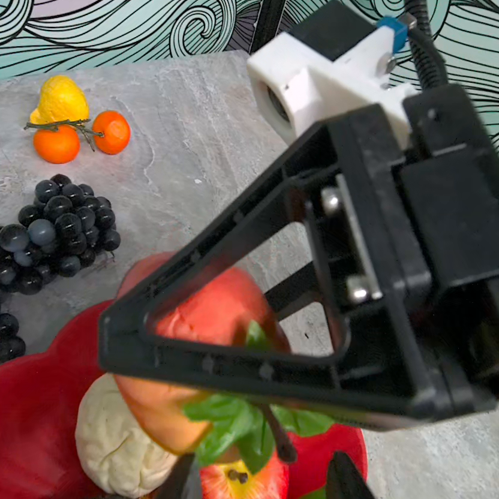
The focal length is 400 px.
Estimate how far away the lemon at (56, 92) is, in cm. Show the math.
Real span ≈ 4.6 cm
Opposite edges: (55, 76), (60, 121)
Apparent span = sqrt((60 - 55)^2 + (121 - 76)^2) = 45 px
Distance = focal length * real span / apparent span = 400 * 4.6 / 45 = 40.9 cm
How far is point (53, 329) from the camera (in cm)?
31.1
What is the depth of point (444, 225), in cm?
8.0
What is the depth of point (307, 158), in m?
0.098
